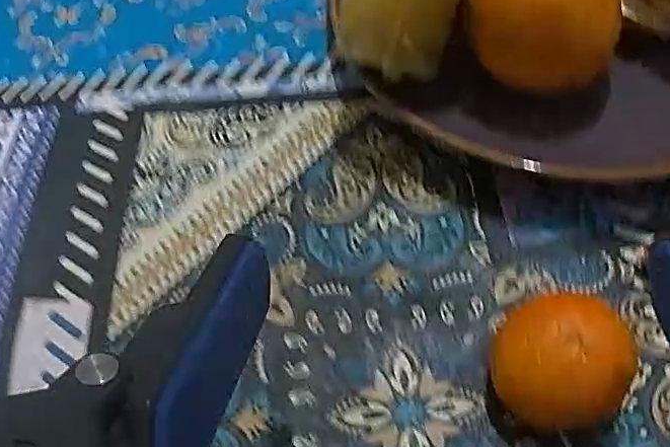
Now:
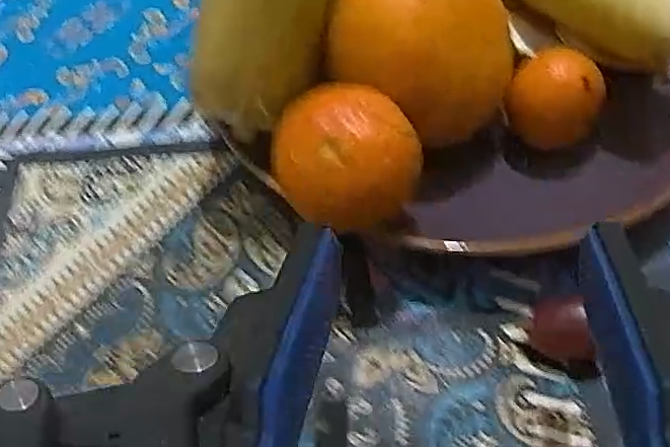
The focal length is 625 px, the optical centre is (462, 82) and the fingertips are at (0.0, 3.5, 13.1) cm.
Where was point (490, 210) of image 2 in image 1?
[606, 147]
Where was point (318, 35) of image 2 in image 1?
out of view
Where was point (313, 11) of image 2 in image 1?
out of view
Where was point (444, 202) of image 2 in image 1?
[565, 140]
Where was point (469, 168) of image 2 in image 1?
[584, 112]
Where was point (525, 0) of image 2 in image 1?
out of view
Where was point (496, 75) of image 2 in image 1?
[609, 31]
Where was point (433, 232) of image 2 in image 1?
[563, 163]
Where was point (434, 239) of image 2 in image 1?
[566, 168]
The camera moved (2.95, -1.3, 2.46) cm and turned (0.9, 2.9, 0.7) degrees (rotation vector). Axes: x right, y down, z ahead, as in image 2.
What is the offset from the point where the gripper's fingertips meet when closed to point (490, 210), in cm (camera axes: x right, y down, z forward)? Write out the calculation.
Match in image 1: (606, 147)
Lens distortion: small
Corrected for the turn = (606, 147) rotated by (-0.9, -2.9, -0.7) degrees = (574, 155)
Shift in x = 574 - 490 = 84 px
Pixels from centre = 574 - 462 = 112 px
Depth = (focal length × move right - pixels from centre × move ahead) / shift = (625 × 2.95 - 112 × 2.46) / 84 = (1843.75 - 275.52) / 84 = 1568.23 / 84 = 18.7 cm
Right of the camera = (x - centre x) × depth / focal length = (490 - 462) × 18.7 / 625 = 0.8 cm
Down from the camera = (y - centre y) × depth / focal length = (210 - 82) × 18.7 / 625 = 3.8 cm
Offset = (right, down, depth) - fingertips = (0.8, 3.8, 18.7) - (0.0, 3.5, 13.1) = (0.8, 0.3, 5.6) cm
If I closed now, would that point be between the fingertips? no
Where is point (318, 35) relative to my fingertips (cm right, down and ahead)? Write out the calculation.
Match in image 1: out of view, so can't triangulate
Estimated depth ≈ 17.2 cm
Right of the camera = (x - centre x) × depth / focal length = (318 - 462) × 17.2 / 625 = -4.0 cm
Down from the camera = (y - centre y) × depth / focal length = (35 - 82) × 17.2 / 625 = -1.3 cm
Offset = (right, down, depth) - fingertips = (-4.0, -1.3, 17.2) - (0.0, 3.5, 13.1) = (-4.0, -4.8, 4.1) cm
If I closed now, would that point be between the fingertips? no
